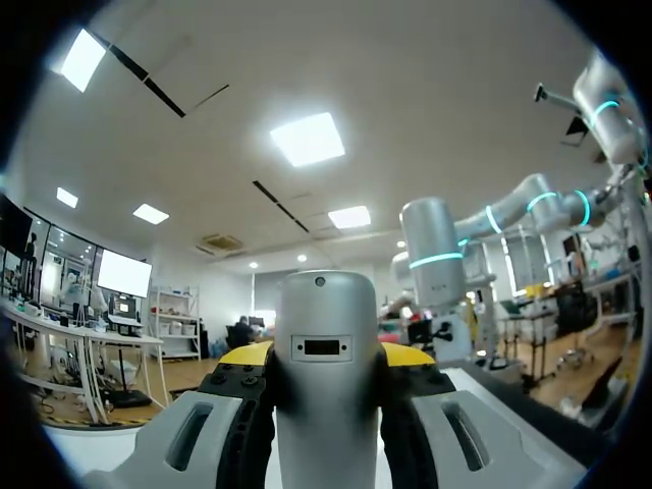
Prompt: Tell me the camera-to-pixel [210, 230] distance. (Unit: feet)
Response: 11.8

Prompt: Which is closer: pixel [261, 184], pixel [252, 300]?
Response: pixel [261, 184]

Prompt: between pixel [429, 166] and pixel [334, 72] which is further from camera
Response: pixel [429, 166]

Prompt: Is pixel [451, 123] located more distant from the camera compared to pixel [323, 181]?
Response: no

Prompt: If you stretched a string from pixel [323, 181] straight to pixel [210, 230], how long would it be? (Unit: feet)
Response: 7.9

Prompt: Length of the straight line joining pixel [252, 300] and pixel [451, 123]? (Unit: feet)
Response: 19.7

